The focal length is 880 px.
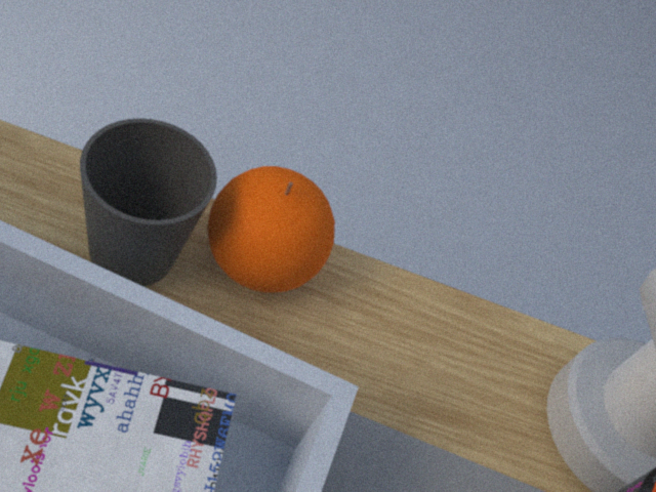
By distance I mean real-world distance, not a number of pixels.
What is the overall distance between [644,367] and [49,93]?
1.37m

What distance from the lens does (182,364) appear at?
0.48 meters

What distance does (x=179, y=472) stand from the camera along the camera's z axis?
41.8cm

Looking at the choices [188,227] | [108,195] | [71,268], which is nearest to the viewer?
[71,268]

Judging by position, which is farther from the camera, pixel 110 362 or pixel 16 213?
pixel 16 213

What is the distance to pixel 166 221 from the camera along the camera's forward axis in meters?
0.48

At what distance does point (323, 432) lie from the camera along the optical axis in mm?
440

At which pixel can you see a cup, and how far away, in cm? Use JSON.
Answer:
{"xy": [144, 188], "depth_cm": 55.0}

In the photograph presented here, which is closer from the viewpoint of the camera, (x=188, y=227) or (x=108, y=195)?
(x=188, y=227)

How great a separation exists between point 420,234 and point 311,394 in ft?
4.18

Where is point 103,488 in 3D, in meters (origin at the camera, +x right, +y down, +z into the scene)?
(-0.105, 0.113, 0.407)

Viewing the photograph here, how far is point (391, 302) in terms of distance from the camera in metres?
0.60

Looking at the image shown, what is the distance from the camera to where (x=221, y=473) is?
0.49 meters

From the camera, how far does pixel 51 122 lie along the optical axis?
160.3 centimetres

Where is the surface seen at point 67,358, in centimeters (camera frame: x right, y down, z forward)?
(-13.0, 5.6, 43.7)

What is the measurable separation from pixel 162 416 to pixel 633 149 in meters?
1.85

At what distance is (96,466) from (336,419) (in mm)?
119

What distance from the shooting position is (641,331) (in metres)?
1.74
